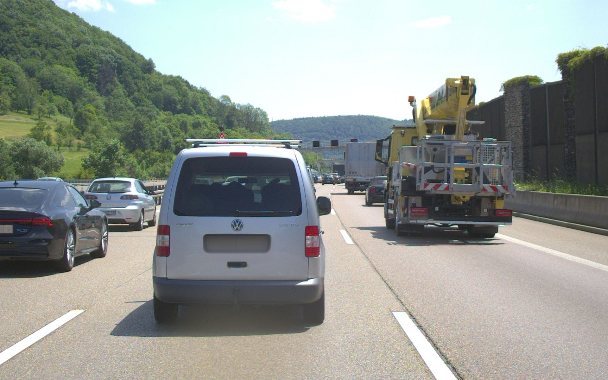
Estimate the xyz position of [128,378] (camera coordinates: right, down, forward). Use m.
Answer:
(-1.32, 1.45, 8.24)

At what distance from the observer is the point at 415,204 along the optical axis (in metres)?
25.9

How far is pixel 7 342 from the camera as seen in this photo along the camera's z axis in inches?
393

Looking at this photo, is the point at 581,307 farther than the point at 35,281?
No

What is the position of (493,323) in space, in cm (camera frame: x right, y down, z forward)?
(200, 143, 1134)

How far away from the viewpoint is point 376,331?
35.0 ft

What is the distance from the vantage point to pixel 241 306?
1006 cm

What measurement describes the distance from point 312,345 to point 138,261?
380 inches

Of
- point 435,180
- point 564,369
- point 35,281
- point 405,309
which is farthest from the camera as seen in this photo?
point 435,180

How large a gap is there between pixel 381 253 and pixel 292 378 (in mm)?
13021

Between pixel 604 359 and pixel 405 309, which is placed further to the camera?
pixel 405 309

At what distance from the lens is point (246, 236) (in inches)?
398

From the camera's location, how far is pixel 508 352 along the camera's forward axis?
9471 millimetres

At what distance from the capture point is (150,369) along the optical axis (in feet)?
28.3

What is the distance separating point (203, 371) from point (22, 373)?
1.40 m

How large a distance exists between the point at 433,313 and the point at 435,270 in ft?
17.9

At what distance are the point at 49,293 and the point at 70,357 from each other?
503 cm

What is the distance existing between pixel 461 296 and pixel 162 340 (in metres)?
4.91

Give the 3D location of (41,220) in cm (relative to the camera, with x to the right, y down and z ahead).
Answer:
(-378, 50, 1573)

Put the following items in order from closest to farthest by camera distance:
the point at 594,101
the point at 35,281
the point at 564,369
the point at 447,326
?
the point at 564,369, the point at 447,326, the point at 35,281, the point at 594,101

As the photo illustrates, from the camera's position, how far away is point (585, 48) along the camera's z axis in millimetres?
41189

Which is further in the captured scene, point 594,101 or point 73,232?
point 594,101

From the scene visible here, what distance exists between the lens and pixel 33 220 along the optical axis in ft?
51.4
